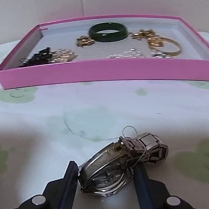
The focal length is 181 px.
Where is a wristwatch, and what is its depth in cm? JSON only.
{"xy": [104, 171], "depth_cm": 11.3}
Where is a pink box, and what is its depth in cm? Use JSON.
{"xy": [110, 72], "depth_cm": 19.8}
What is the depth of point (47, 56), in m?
0.234
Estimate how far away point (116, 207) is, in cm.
11.5
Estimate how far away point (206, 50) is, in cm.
21.8
